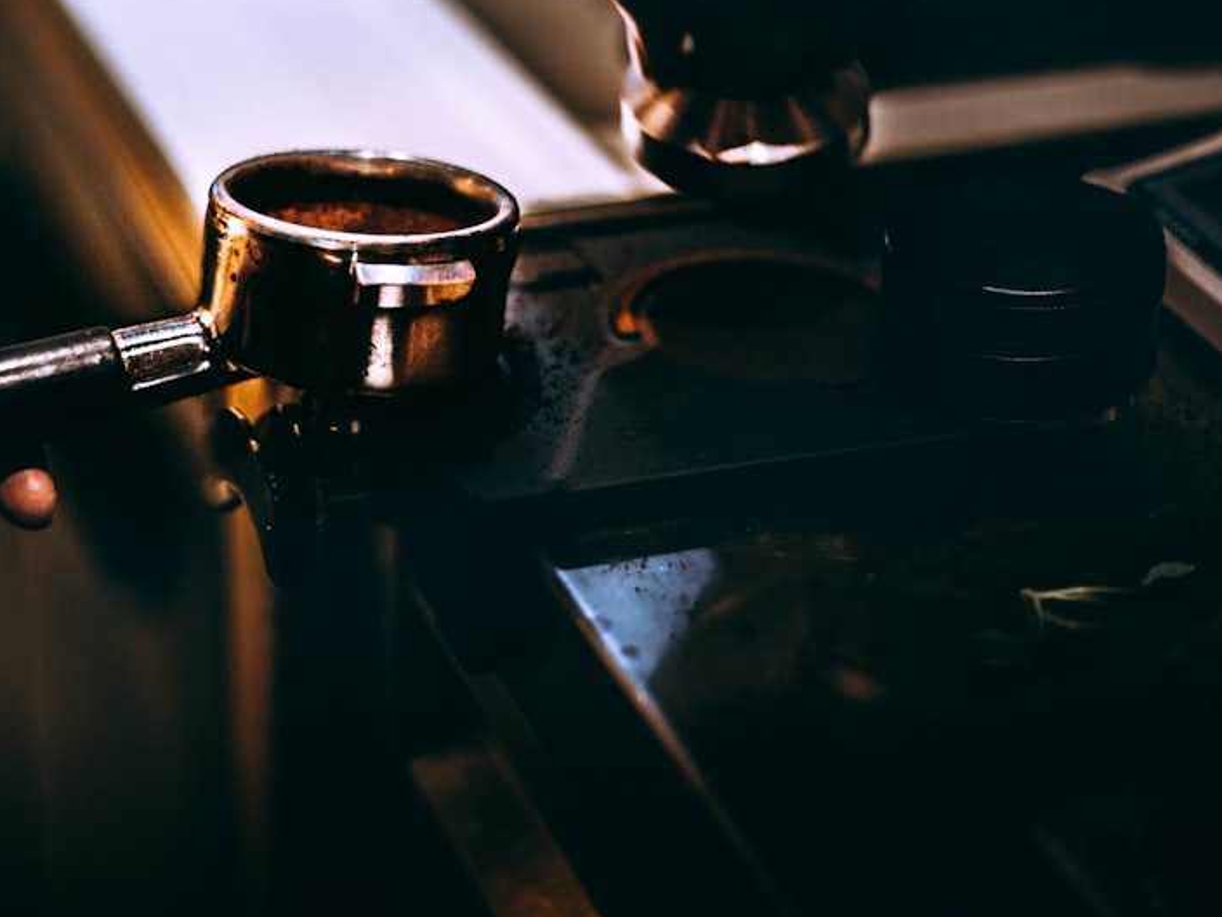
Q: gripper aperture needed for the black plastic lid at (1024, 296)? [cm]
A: Around 6.2 cm
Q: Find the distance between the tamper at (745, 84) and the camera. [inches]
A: Around 23.9 in
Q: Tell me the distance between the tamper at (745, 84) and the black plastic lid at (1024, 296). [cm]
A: Around 8.7 cm
